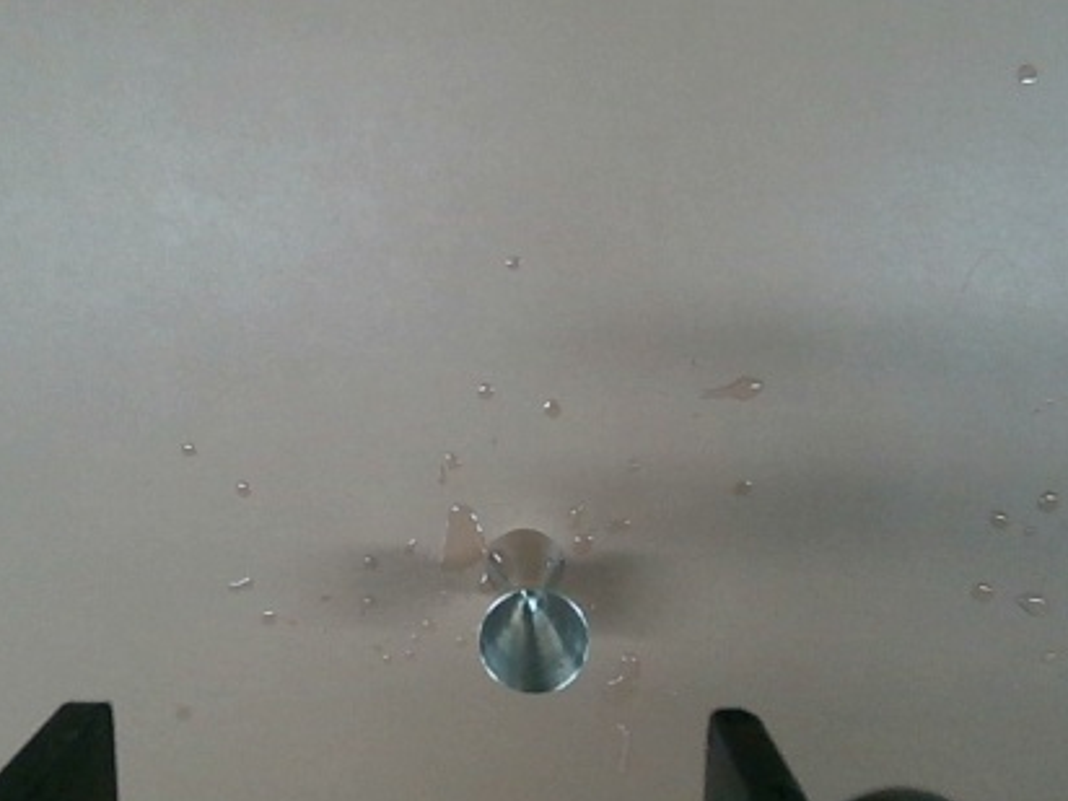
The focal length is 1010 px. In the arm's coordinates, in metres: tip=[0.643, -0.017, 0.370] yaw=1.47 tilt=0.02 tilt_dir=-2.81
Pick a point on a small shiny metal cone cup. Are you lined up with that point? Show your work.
Small shiny metal cone cup: at (532, 631)
Going straight down, the gripper lands at: (462, 448)
Offset right in the picture: about 0.032 m
Offset up in the picture: about -0.066 m
Picture right, in the arm's axes = (cos(yaw), sin(yaw)) = (cos(1.47), sin(1.47)) = (0.101, 0.995)
Picture up, in the arm's axes = (-sin(yaw), cos(yaw)) = (-0.995, 0.101)
Move = offset right * picture right + offset up * picture up = 0.032 * (0.101, 0.995) + (-0.066) * (-0.995, 0.101) = (0.069, 0.025) m
New position = tip + move = (0.643, -0.017) + (0.069, 0.025) = (0.712, 0.008) m
Distance to move = sqrt(0.069^2 + 0.025^2) = 0.073 m
Lined up (within 0.02 m)? 0.073 >= 0.02, so no
